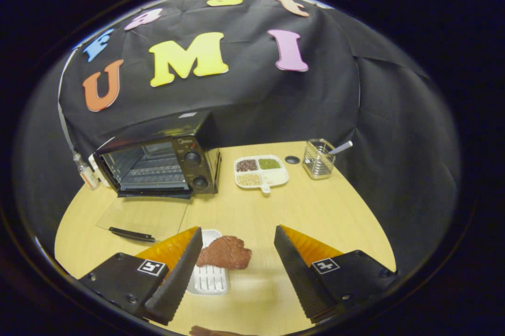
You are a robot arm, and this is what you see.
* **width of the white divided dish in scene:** 0.16 meters.
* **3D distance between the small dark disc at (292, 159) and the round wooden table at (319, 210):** 0.24 meters.
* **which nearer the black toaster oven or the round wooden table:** The round wooden table.
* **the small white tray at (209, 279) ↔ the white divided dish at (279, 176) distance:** 0.35 meters.
